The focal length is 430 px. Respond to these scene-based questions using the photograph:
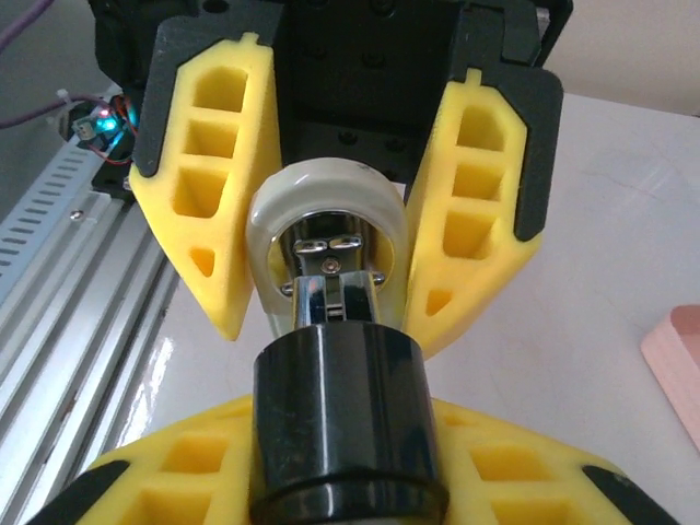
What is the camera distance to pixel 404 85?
0.122m

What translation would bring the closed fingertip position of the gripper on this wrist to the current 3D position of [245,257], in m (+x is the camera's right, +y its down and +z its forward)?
(-0.024, -0.035, 0.001)

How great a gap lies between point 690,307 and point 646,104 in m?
0.518

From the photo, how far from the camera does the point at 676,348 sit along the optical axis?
0.320m

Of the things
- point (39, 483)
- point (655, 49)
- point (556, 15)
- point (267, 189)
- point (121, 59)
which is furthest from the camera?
point (655, 49)

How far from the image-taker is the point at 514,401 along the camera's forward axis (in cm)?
31.4

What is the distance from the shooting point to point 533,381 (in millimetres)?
327

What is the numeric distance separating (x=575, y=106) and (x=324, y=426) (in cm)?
67.6

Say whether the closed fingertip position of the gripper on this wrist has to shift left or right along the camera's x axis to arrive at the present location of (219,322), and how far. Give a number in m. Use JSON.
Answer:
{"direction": "left", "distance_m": 0.028}

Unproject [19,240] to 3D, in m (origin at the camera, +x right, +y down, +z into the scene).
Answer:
(-0.261, -0.018, 0.338)

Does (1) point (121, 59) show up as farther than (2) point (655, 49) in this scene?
No

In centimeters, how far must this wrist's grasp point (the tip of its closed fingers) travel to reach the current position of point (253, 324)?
24.1

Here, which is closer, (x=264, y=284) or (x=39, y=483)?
(x=264, y=284)

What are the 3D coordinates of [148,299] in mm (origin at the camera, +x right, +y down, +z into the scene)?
(-152, 28, 326)

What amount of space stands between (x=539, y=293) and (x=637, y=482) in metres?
0.155

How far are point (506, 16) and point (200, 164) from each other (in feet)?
0.253

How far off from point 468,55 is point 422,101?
0.031 m

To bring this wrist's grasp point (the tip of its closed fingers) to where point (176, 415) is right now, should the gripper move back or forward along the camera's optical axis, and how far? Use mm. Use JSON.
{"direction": "forward", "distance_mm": 183}

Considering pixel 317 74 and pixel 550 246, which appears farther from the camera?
pixel 550 246

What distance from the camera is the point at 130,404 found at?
27.6 centimetres

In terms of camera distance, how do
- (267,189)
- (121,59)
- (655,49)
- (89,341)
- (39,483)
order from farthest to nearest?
(655,49), (121,59), (89,341), (39,483), (267,189)

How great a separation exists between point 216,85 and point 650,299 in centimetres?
43.8

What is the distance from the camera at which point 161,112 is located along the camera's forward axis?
0.301 ft

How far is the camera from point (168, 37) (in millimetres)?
95

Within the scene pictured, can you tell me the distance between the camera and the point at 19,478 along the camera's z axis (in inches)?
9.60

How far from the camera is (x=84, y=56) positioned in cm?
50.8

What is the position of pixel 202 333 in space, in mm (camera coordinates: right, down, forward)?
(-106, 52, 314)
